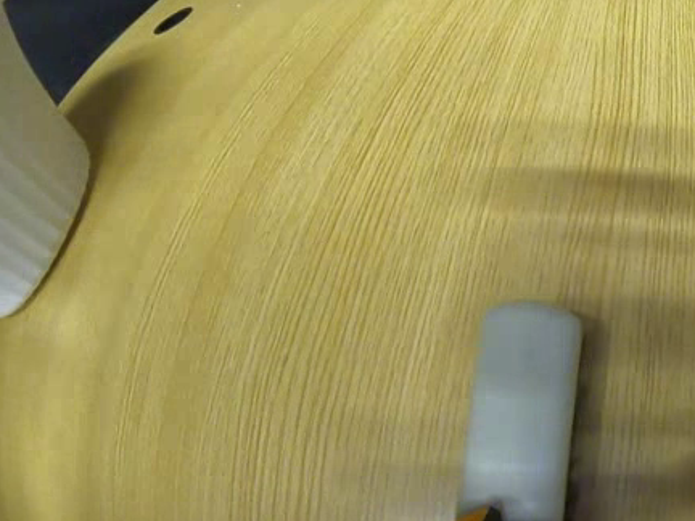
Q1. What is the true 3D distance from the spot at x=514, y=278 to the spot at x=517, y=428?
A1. My estimate is 0.081 metres.

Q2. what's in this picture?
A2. a wood-grain tabletop with a ribbed white object partly in view at the left edge, a pale grey rounded bar at the lower right with a bit of orange and black by it, and a dark area in the top left corner.

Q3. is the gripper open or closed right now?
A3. can't tell from this view

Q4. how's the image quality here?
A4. it's lit well enough to see everything, but it's a bit soft and looks warped by a wide-angle lens.

